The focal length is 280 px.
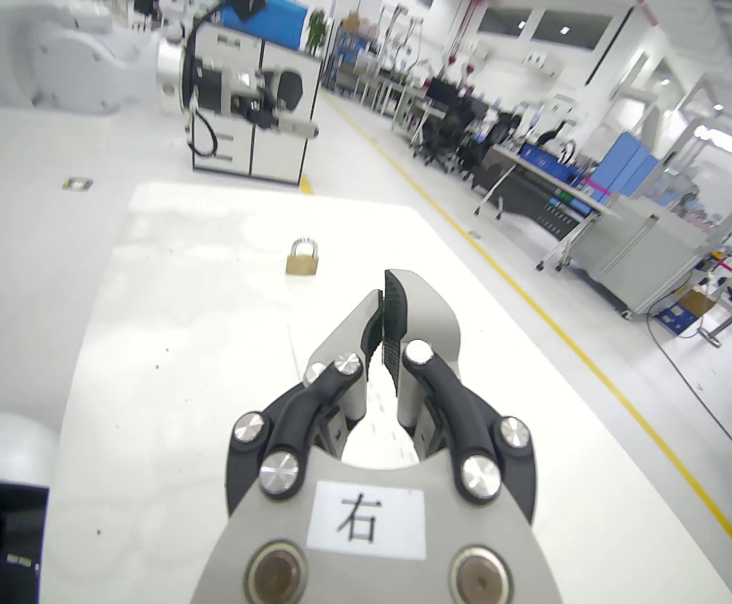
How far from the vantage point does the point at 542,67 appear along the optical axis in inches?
174.91

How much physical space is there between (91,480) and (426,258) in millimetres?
547

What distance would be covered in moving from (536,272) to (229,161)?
2493mm

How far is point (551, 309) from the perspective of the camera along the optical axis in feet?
6.405

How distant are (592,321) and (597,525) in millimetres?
2245

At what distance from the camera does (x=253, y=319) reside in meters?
0.335

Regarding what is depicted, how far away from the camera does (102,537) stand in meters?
0.161

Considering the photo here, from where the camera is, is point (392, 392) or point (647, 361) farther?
point (647, 361)

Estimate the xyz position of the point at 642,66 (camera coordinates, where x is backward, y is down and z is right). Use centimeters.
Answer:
(-344.1, -305.5, 372.0)

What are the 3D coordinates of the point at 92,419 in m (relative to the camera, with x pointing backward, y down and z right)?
(-0.210, 0.113, -0.238)

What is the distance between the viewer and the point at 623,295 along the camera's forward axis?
91.62 inches

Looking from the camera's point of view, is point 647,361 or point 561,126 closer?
point 647,361

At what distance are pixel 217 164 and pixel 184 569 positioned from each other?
2.034 meters

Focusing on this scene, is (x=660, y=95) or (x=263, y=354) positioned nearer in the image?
(x=263, y=354)

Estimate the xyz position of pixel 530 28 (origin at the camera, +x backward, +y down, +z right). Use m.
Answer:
(-4.510, -4.500, 2.747)

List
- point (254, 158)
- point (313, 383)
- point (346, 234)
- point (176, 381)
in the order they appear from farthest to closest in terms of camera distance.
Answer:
point (254, 158), point (346, 234), point (176, 381), point (313, 383)

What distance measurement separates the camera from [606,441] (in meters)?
0.354

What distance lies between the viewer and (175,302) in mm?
320

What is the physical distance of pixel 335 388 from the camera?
0.077m

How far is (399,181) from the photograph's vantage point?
9.815ft

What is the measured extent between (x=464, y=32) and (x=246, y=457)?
7.371m

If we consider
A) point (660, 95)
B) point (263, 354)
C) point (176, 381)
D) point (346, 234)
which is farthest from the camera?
point (660, 95)

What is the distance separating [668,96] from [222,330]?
5.771m
